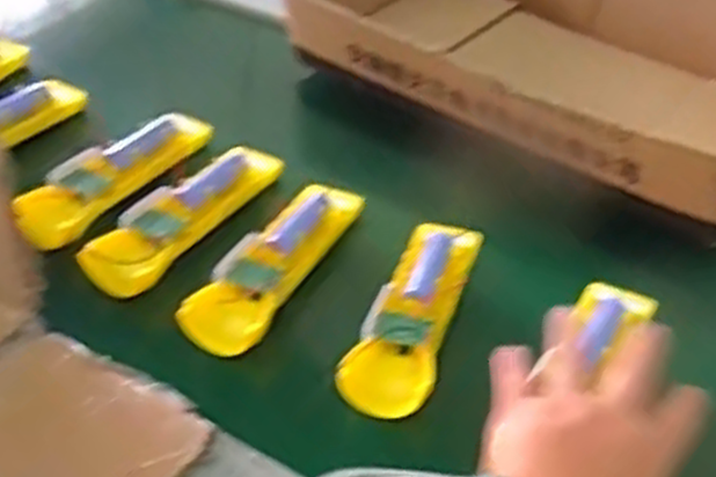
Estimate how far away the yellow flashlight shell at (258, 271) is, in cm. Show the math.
Edges: (343, 190), (199, 349)
Real size ≈ 14.2 cm
Apparent size = √((343 - 199)² + (349 - 190)²) = 215 px
Focal length ≈ 890 px
Distance from the camera = focal length · real size / apparent size = 890 · 14.2 / 215 = 58.8 cm
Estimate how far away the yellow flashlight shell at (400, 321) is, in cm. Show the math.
Edges: (469, 229), (364, 415)
Real size ≈ 13.4 cm
Apparent size = √((469 - 364)² + (415 - 229)²) = 214 px
Distance from the camera = focal length · real size / apparent size = 890 · 13.4 / 214 = 55.7 cm
